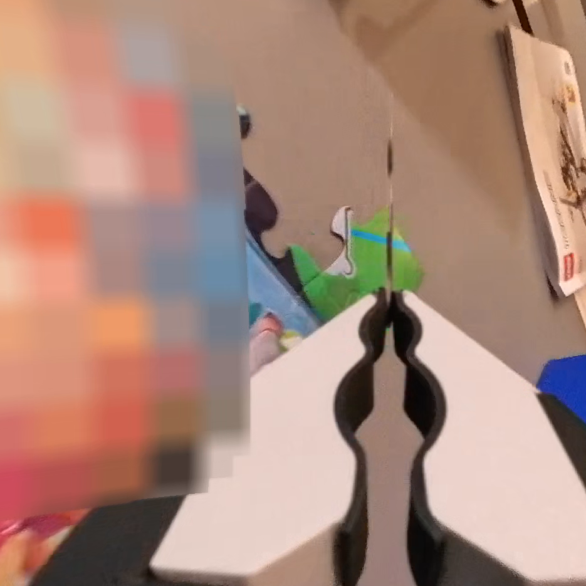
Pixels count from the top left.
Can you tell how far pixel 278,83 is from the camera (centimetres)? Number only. 21.7
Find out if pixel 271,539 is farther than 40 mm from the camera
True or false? True.
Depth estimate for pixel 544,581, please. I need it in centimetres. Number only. 5.5
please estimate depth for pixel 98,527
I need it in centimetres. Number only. 7.4
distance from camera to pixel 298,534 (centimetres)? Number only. 6.7
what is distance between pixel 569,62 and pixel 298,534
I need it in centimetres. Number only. 49.0
